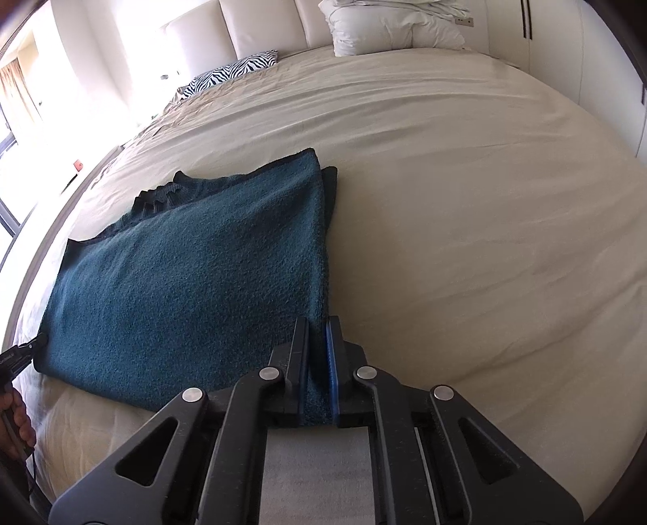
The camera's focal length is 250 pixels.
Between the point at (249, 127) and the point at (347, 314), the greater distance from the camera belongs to the point at (249, 127).
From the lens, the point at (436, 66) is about 0.482 metres away.
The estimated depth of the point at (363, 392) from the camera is 0.070 metres.
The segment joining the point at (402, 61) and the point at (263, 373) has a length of 0.835 metres.
